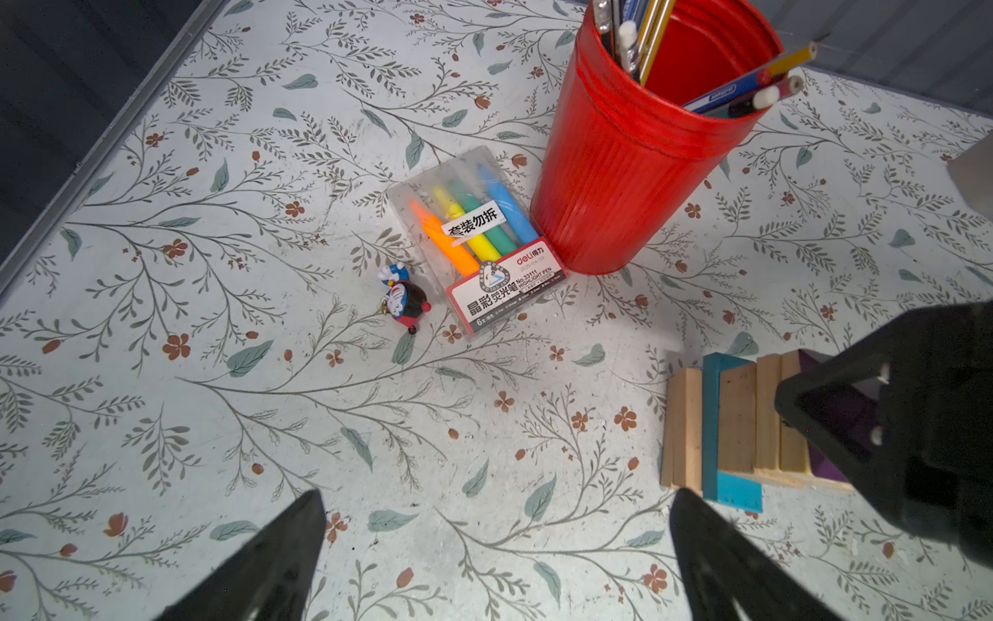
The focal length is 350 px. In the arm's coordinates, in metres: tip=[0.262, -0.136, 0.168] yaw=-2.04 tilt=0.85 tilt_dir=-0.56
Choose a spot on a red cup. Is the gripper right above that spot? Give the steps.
Red cup: pixel (632, 153)
Going straight down, the gripper lands at: (470, 480)
Gap right in the image ~ 0.077 m
Gap up in the image ~ 0.153 m
Image right, in the arm's axes = (cos(yaw), sin(yaw)) = (cos(-2.04), sin(-2.04)) = (-0.452, -0.892)
Image up, in the arm's axes = (-sin(yaw), cos(yaw)) = (0.892, -0.452)
Move = gap right * image right + gap up * image up = 0.077 * (-0.452, -0.892) + 0.153 * (0.892, -0.452) = (0.102, -0.138) m
New position = tip + move = (0.262, -0.136) + (0.102, -0.138) = (0.364, -0.274) m
Distance to move = sqrt(0.102**2 + (-0.138)**2) = 0.172 m
Lined up (within 0.02 m)? 0.172 >= 0.02, so no
